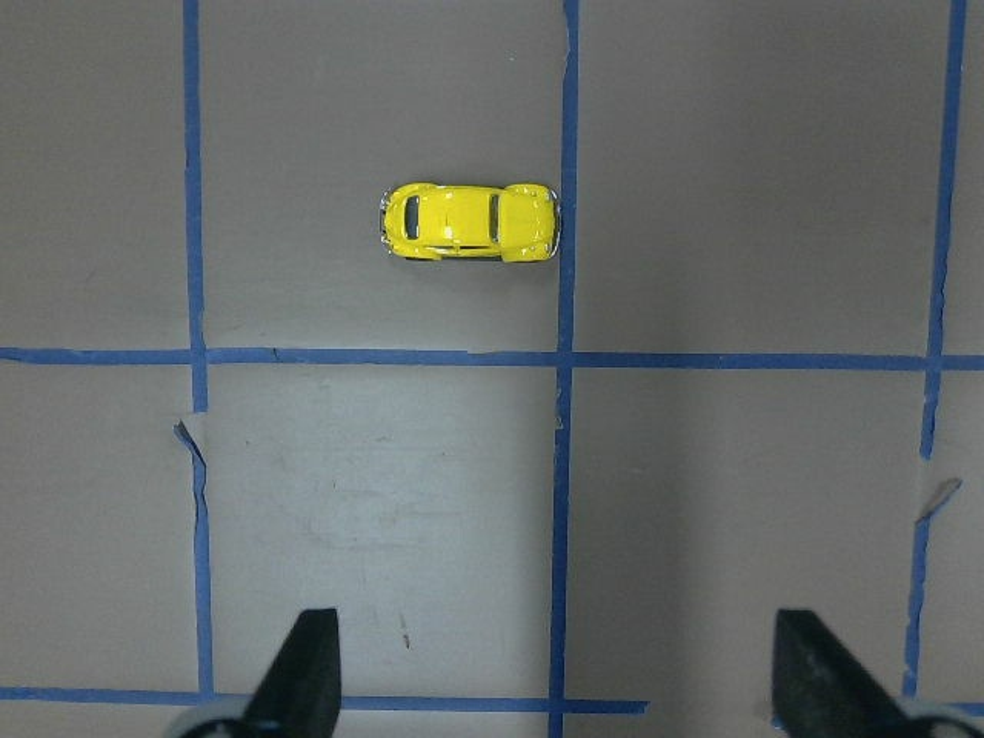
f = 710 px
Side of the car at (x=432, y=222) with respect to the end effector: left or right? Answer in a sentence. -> The car at (x=432, y=222) lies to the gripper's left.
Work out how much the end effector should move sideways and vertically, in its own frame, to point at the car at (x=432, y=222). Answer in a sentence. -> Go 53 millimeters to the left and 116 millimeters up.
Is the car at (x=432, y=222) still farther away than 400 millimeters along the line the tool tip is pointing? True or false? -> False
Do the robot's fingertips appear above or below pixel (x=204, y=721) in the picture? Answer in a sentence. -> The robot's fingertips appear above pixel (x=204, y=721) in the picture.
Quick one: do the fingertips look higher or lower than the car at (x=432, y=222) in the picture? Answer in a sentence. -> The fingertips are lower in the picture.
